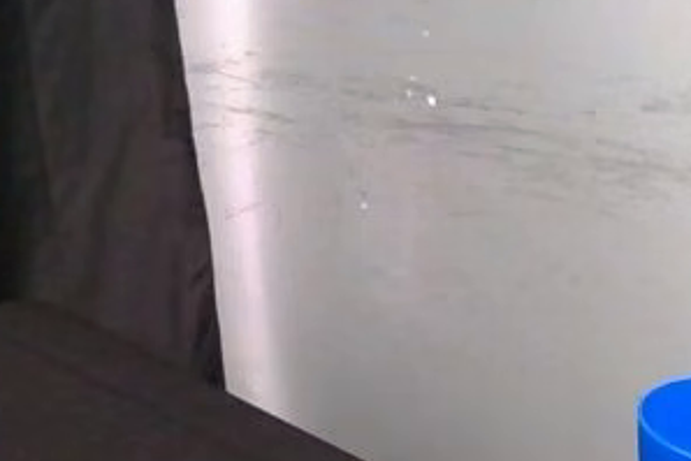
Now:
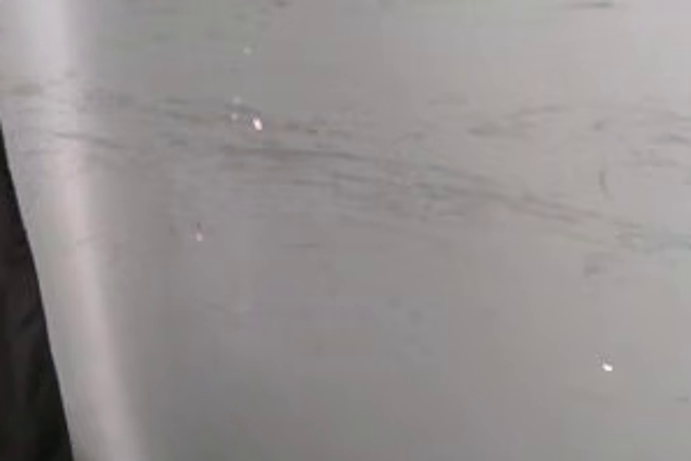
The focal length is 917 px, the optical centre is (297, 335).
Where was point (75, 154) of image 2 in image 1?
[247, 127]
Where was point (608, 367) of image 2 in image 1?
out of view
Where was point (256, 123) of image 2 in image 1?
[430, 100]
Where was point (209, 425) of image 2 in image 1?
[359, 382]
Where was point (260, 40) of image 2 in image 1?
[441, 23]
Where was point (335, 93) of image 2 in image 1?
[510, 72]
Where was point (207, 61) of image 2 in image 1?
[386, 42]
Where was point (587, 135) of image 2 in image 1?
out of view
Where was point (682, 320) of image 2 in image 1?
out of view
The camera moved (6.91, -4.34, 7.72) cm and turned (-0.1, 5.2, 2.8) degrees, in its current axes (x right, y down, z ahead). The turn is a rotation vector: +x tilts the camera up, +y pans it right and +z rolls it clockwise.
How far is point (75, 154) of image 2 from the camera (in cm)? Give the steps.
In image 1: (247, 127)
Lens distortion: small
With the camera's turn undone = (247, 127) rotated by (0.1, -5.2, -2.8) degrees = (153, 128)
Disparity in x = 153 - 75 = 78 px
Pixels from centre = 153 - 297 = -144 px
Depth = (focal length * move right - pixels from centre * move ahead) / disparity = (917 * 6.91 - (-144) * 7.72) / 78 = (6336.47 - (-1111.68)) / 78 = 7448.15 / 78 = 95.5 cm
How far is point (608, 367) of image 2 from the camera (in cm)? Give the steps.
In image 1: out of view, so can't triangulate
Depth: about 62.3 cm
